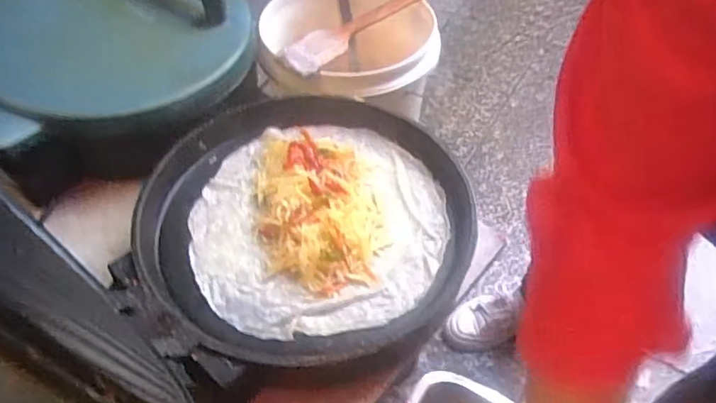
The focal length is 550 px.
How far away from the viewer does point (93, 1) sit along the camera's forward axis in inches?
30.31

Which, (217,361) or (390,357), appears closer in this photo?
(217,361)

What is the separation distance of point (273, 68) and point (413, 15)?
0.815 feet

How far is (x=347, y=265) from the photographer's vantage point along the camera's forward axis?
55.5 cm

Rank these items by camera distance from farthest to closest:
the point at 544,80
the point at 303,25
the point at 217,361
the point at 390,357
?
the point at 544,80 → the point at 303,25 → the point at 390,357 → the point at 217,361

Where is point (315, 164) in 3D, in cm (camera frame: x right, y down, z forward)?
(-4.8, -4.2, 63.1)

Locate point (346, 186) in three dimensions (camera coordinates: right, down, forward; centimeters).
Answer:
(-1.3, -1.7, 62.0)

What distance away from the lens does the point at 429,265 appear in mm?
572

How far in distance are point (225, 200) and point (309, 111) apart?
152mm

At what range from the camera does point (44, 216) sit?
2.163 ft

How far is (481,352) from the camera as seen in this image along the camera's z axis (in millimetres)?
1010

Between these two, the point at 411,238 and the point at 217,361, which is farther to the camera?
the point at 411,238

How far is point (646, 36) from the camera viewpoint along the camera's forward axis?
20.4cm

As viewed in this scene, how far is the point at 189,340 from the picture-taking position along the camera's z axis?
484 mm

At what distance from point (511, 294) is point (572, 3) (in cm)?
122.1

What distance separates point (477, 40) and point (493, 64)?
0.499 feet

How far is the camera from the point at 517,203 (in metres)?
1.25

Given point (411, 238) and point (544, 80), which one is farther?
point (544, 80)

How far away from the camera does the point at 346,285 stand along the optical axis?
1.802ft

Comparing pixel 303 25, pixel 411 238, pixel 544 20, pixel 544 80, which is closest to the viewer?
pixel 411 238

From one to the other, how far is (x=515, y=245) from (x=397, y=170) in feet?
1.99

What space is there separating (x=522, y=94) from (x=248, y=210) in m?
1.11

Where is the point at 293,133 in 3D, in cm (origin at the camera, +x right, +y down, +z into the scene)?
(-8.1, -8.5, 68.7)
